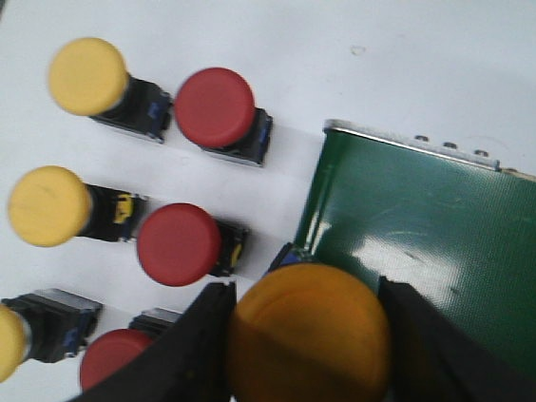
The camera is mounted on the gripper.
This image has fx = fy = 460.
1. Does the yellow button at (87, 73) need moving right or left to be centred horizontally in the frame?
Right
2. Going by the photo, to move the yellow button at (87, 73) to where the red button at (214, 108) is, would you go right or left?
Right
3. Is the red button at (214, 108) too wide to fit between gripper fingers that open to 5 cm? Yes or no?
No
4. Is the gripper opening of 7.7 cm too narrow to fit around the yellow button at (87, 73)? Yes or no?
No
